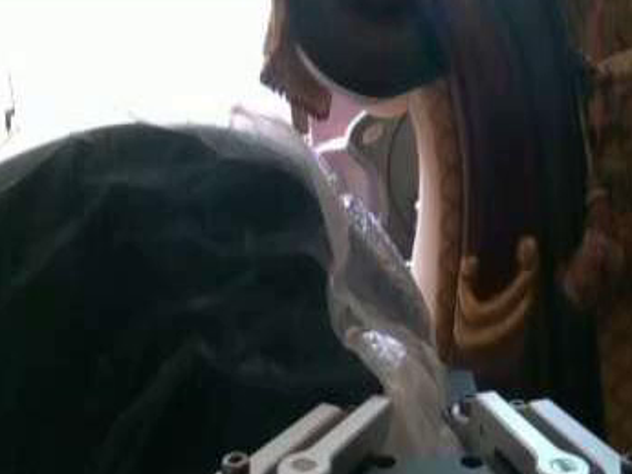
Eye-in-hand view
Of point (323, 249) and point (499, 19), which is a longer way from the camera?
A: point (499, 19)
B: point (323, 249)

A

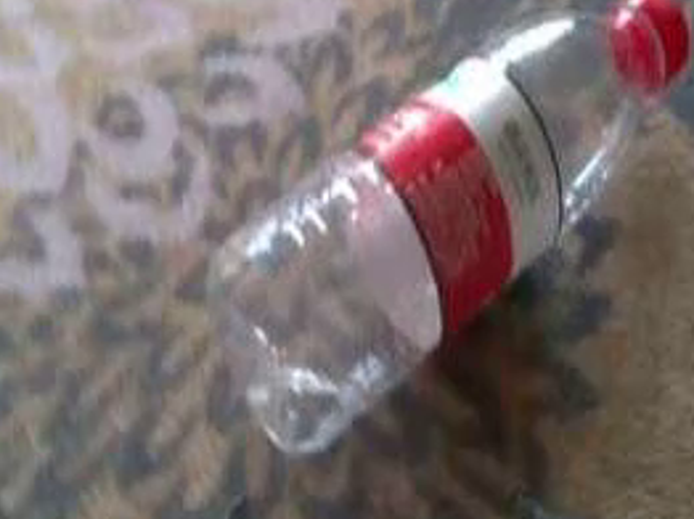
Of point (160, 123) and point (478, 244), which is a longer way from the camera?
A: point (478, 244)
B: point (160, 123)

B

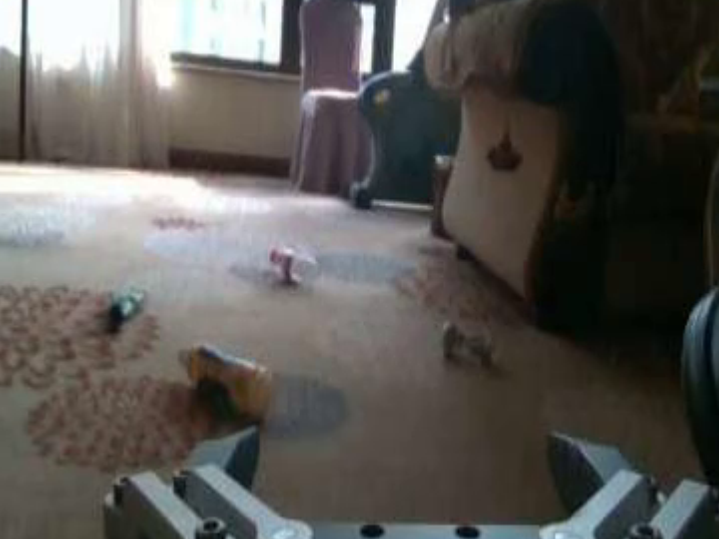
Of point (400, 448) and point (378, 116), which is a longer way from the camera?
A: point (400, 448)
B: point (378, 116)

B

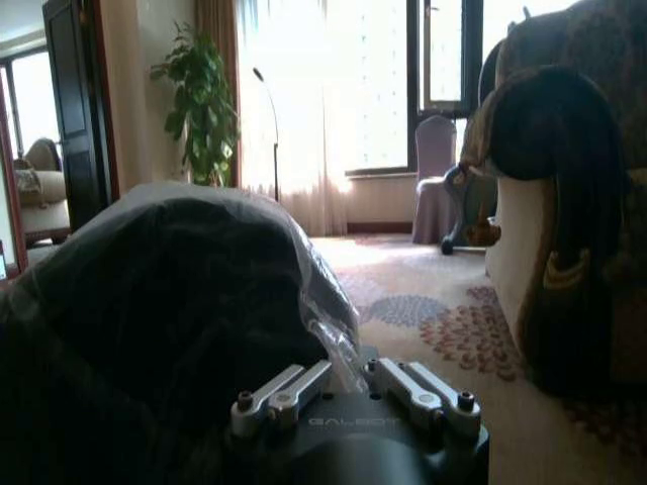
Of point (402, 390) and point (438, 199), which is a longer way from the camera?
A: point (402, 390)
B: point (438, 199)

B

